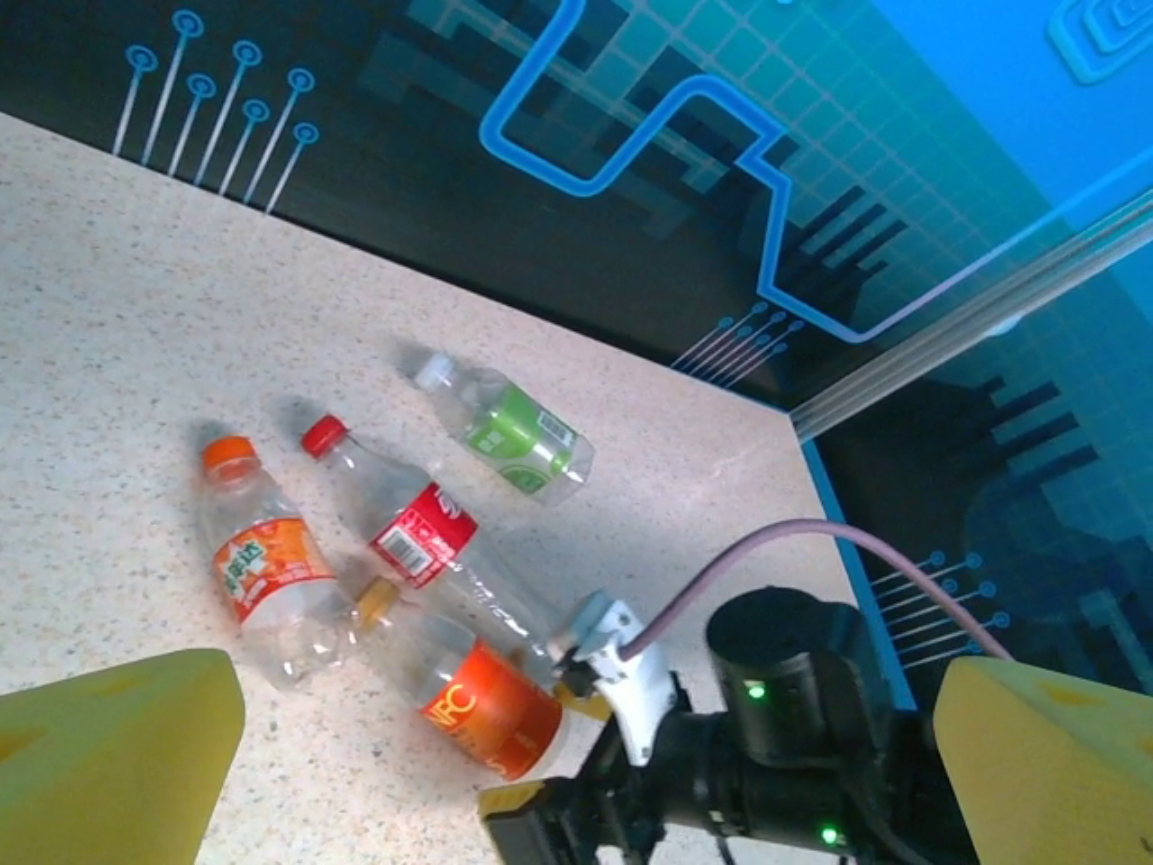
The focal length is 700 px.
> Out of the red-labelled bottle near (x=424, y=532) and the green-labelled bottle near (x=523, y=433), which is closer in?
red-labelled bottle
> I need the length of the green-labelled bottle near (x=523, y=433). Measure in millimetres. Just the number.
160
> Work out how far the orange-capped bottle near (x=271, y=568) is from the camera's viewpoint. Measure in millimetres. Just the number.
383
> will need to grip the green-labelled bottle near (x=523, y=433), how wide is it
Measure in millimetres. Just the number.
64
